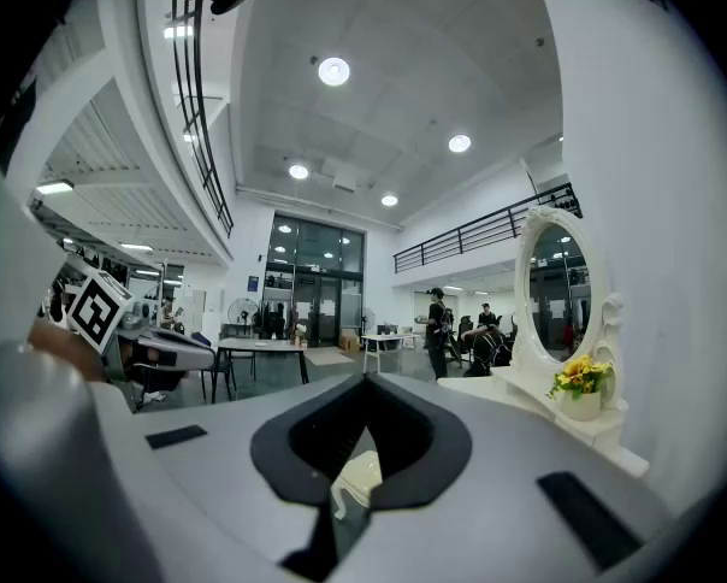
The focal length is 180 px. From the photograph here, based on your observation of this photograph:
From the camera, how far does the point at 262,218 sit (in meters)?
4.907

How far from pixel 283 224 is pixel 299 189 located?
4.007ft

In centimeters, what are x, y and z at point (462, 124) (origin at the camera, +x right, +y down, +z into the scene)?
(223.2, -374.7, 289.5)

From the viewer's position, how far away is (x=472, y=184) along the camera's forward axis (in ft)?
13.743

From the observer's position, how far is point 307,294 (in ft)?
18.343

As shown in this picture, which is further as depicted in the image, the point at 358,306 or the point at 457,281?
the point at 358,306

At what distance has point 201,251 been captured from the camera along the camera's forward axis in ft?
11.119

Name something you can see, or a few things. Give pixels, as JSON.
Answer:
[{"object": "stool", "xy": [358, 473]}]

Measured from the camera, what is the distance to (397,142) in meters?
3.669

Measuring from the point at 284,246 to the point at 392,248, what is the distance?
12.924ft

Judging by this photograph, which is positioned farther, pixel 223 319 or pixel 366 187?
pixel 366 187

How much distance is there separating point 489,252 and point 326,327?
506.4 cm

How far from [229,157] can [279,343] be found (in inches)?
171.42

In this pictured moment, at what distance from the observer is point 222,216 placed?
343.6 cm

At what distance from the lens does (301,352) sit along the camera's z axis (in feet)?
7.054

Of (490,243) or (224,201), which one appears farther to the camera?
(490,243)

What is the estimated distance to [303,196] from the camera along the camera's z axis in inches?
211.61

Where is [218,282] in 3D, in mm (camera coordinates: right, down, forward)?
(-3912, -216, 4194)
